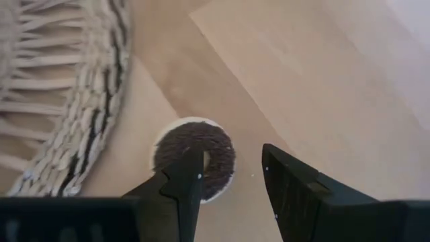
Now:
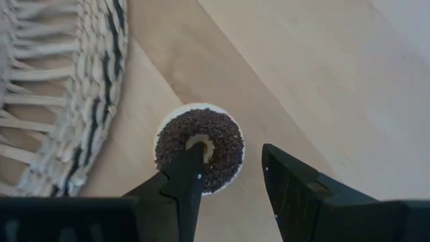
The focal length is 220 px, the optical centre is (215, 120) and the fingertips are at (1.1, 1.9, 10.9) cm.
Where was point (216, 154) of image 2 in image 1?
[211, 164]
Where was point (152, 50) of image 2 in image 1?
[152, 66]
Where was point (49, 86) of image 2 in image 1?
[49, 95]
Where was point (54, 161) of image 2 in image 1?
[49, 170]
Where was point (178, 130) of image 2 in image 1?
[175, 141]
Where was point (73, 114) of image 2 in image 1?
[72, 123]
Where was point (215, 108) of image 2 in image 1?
[210, 122]
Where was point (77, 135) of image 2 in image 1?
[75, 144]
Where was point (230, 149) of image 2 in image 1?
[223, 160]
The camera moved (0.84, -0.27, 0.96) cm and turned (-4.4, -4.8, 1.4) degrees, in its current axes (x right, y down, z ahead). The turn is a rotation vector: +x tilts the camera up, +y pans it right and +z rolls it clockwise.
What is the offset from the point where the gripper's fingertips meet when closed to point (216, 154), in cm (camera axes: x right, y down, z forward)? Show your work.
Match in image 1: (211, 164)
Lens distortion: small
Without the rotation = (211, 164) rotated by (4.4, 4.8, -1.4) degrees = (230, 147)
Disparity in x = 230 - 216 = 14 px
Pixels from centre = 230 - 215 = 15 px
Depth = (focal length × move right - pixels from centre × move ahead) / disparity = (220 × 0.84 - 15 × 0.96) / 14 = (184.8 - 14.4) / 14 = 170.4 / 14 = 12.2 cm
Right of the camera = (x - centre x) × depth / focal length = (216 - 215) × 12.2 / 220 = 0.1 cm
Down from the camera = (y - centre y) × depth / focal length = (154 - 120) × 12.2 / 220 = 1.9 cm
From the fingertips = (right, down, depth) - fingertips = (0.1, 1.9, 12.2) - (1.1, 1.9, 10.9) = (-1.0, 0.0, 1.3) cm
Between the fingers? maybe
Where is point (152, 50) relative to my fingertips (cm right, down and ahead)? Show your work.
Match in image 1: (152, 66)
Lens distortion: small
Without the rotation = (152, 66) rotated by (4.4, 4.8, -1.4) degrees = (169, 50)
Disparity in x = 169 - 152 = 17 px
Pixels from centre = 169 - 215 = -46 px
Depth = (focal length × move right - pixels from centre × move ahead) / disparity = (220 × 0.84 - (-46) × 0.96) / 17 = (184.8 - (-44.16)) / 17 = 228.96 / 17 = 13.5 cm
Right of the camera = (x - centre x) × depth / focal length = (152 - 215) × 13.5 / 220 = -3.9 cm
Down from the camera = (y - centre y) × depth / focal length = (50 - 120) × 13.5 / 220 = -4.3 cm
From the fingertips = (right, down, depth) - fingertips = (-3.9, -4.3, 13.5) - (1.1, 1.9, 10.9) = (-5.0, -6.2, 2.6) cm
Between the fingers? no
